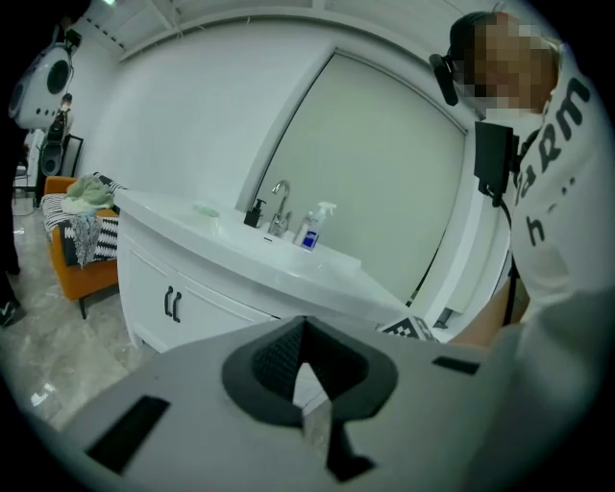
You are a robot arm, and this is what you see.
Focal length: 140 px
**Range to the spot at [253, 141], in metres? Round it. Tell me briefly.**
Measured from the camera, the spot at [253, 141] is 0.70 m away.

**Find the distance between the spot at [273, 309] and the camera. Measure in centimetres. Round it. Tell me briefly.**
From the viewpoint of this photo, the spot at [273, 309] is 35 cm away.

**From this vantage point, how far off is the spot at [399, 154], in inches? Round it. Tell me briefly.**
Relative to the camera, the spot at [399, 154] sits at a depth of 35 in.

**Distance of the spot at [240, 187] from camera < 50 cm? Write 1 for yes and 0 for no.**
0

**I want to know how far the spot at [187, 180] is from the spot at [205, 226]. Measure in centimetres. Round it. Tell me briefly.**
The distance separating the spot at [187, 180] and the spot at [205, 226] is roughly 50 cm.

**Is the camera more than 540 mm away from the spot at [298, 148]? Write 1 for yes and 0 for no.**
1

